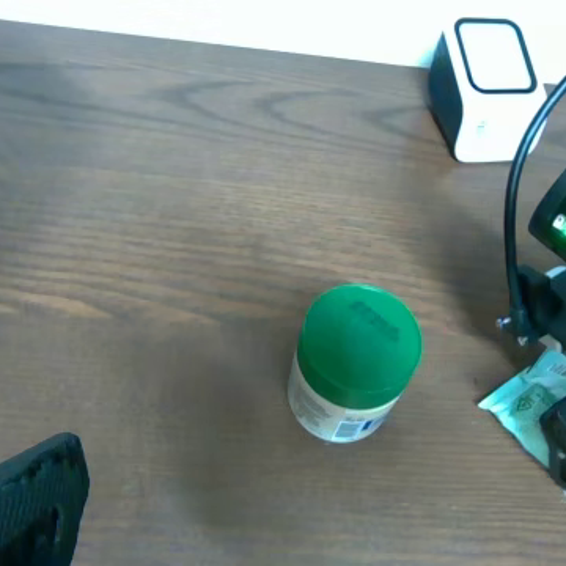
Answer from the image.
[INFO] the green-lidded jar at (357, 359) width (real): 6.1cm
[INFO] the green-lidded jar at (357, 359) depth (from camera): 26.5cm
